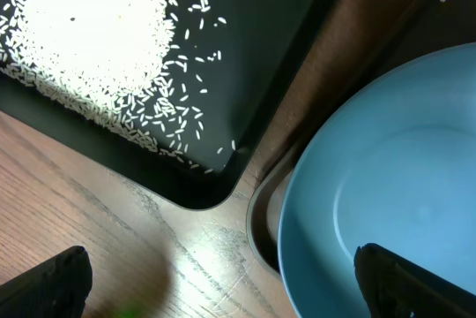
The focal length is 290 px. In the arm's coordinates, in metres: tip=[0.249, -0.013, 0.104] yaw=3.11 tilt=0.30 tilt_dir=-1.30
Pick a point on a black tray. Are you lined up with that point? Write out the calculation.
Black tray: pixel (264, 39)
Spot straight below the gripper: (231, 192)
Error right in the picture ≈ 0.019 m
Error up in the picture ≈ 0.095 m
Picture right, in the arm's axes = (cos(yaw), sin(yaw)) = (cos(3.11), sin(3.11)) = (-1.000, 0.032)
Picture up, in the arm's axes = (-sin(yaw), cos(yaw)) = (-0.032, -1.000)
Move = error right · picture right + error up · picture up = 0.019 · (-1.000, 0.032) + 0.095 · (-0.032, -1.000) = (-0.022, -0.094) m
Target = tip + move = (0.249, -0.013) + (-0.022, -0.094) = (0.227, -0.107) m
Length of the move = √((-0.022)² + (-0.094)²) = 0.097 m
Lined up (within 0.02 m)? 0.097 ≥ 0.02, so no
